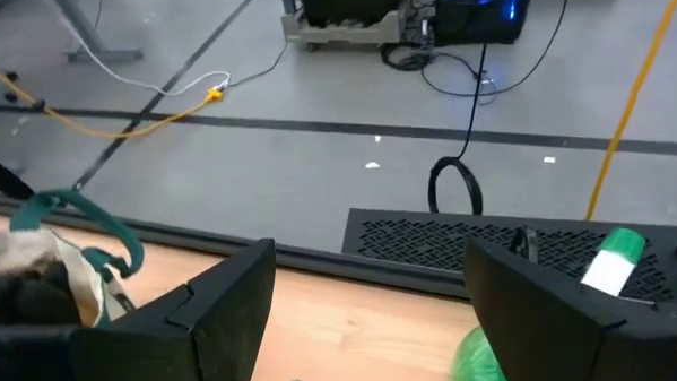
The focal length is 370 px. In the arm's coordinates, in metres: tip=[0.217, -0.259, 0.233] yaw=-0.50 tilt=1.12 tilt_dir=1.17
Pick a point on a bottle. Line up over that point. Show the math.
Bottle: pixel (602, 266)
Spot straight below the gripper: below the image
Error right in the image ~ 0.101 m
Error up in the image ~ 0.026 m
Image right, in the arm's axes = (cos(yaw), sin(yaw)) = (cos(-0.50), sin(-0.50)) = (0.878, -0.479)
Image up, in the arm's axes = (-sin(yaw), cos(yaw)) = (0.479, 0.878)
Move = error right * image right + error up * image up = 0.101 * (0.878, -0.479) + 0.026 * (0.479, 0.878) = (0.101, -0.026) m
Target = tip + move = (0.217, -0.259) + (0.101, -0.026) = (0.318, -0.285) m
Distance to move = sqrt(0.101**2 + (-0.026)**2) = 0.104 m
Lined up before moving (within 0.02 m)? 0.104 >= 0.02, so no
